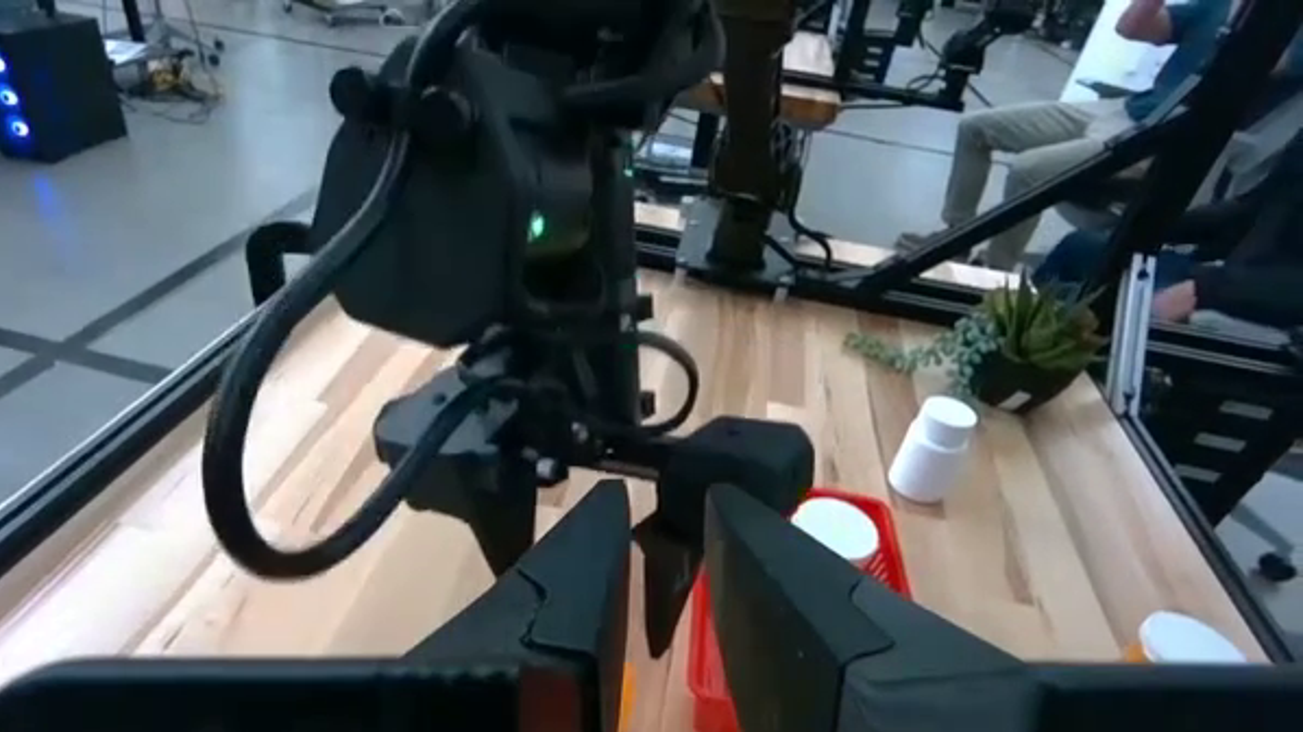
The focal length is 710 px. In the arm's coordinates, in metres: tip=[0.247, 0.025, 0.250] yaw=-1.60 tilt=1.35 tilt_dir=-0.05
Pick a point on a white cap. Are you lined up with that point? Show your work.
White cap: pixel (1179, 641)
Going straight down, the gripper lands: below the image
Error right in the image: about 0.296 m
Error up in the image: about 0.147 m
Image right, in the arm's axes = (cos(yaw), sin(yaw)) = (cos(-1.60), sin(-1.60)) = (-0.029, -1.000)
Image up, in the arm's axes = (-sin(yaw), cos(yaw)) = (1.000, -0.029)
Move = error right * image right + error up * image up = 0.296 * (-0.029, -1.000) + 0.147 * (1.000, -0.029) = (0.138, -0.300) m
Target = tip + move = (0.247, 0.025) + (0.138, -0.300) = (0.385, -0.275) m
Length of the move = sqrt(0.138^2 + (-0.300)^2) = 0.330 m
Lined up (within 0.02 m)? 0.330 >= 0.02, so no
